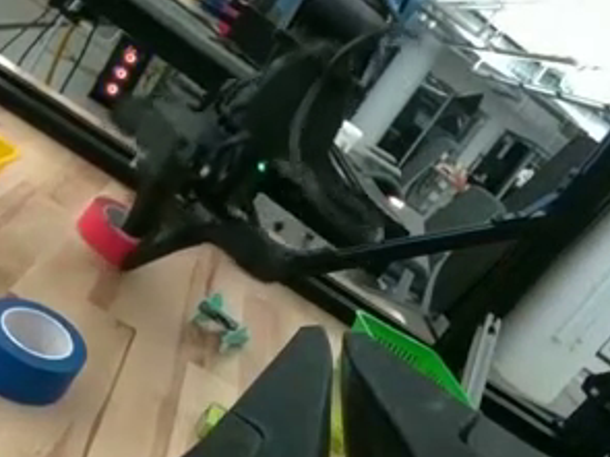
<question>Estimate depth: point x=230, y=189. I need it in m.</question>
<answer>I'd estimate 0.524 m.</answer>
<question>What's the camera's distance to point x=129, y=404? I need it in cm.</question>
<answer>It's roughly 46.3 cm from the lens.</answer>
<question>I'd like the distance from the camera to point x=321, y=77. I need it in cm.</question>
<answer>Estimated at 49.7 cm.</answer>
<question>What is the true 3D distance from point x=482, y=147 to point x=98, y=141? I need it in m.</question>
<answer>Looks like 3.713 m.</answer>
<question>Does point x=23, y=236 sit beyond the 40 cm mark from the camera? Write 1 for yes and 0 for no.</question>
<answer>1</answer>
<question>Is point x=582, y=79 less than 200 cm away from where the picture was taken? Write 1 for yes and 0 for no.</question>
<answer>0</answer>
